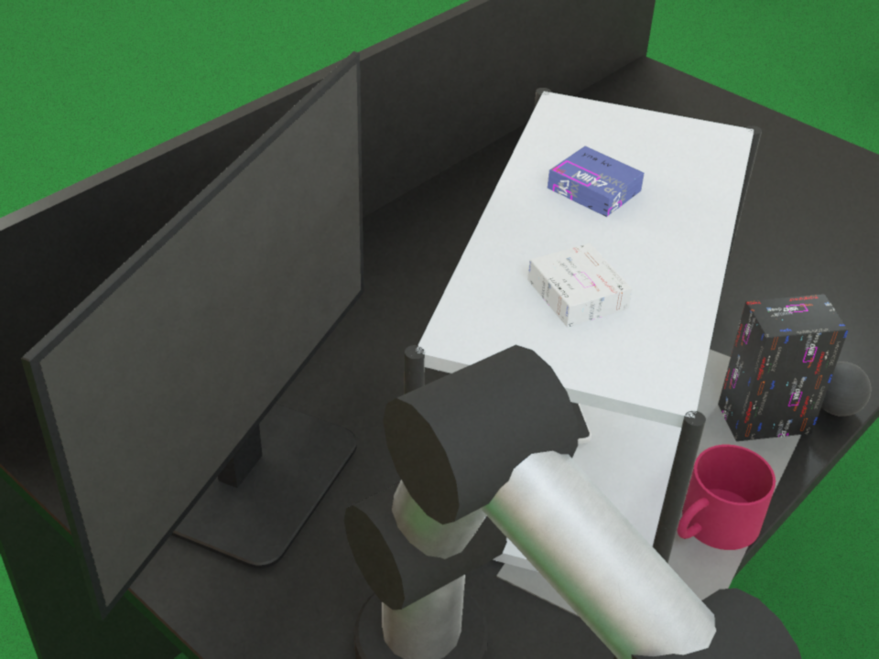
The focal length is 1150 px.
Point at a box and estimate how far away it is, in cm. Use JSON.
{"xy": [595, 180], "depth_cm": 125.3}
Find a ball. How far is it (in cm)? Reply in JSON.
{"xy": [847, 390], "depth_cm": 137.5}
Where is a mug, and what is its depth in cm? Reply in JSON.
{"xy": [730, 483], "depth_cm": 130.8}
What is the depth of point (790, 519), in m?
2.153
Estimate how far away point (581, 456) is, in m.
1.334
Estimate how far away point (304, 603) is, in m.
1.191
